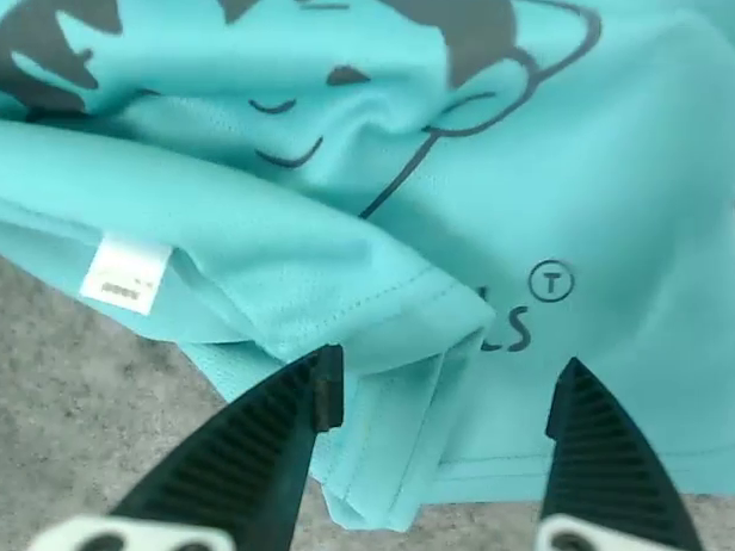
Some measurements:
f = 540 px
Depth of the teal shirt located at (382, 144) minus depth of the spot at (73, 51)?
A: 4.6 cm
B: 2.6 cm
B
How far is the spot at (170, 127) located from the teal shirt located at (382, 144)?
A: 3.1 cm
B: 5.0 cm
B
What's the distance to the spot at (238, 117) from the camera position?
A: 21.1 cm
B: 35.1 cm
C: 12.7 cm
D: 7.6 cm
C
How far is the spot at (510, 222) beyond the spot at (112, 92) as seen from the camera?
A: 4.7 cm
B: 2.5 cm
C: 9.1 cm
B
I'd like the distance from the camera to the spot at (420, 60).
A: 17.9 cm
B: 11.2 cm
B
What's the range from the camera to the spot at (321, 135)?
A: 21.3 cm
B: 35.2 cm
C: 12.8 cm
C
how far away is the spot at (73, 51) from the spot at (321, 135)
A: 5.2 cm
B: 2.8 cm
A
